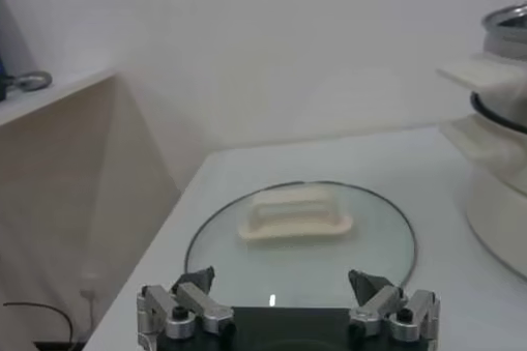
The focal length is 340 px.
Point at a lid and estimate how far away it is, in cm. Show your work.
Position in the image: (285, 270)
Opposite edges: (191, 244), (416, 244)
Size in the image = 416 - 191 = 225 px
Real size ≈ 28.5 cm
Distance = focal length × real size / size in the image = 340 × 28.5 / 225 = 43.1 cm
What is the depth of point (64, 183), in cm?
87.3
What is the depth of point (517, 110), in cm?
26.8
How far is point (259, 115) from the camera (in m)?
0.705
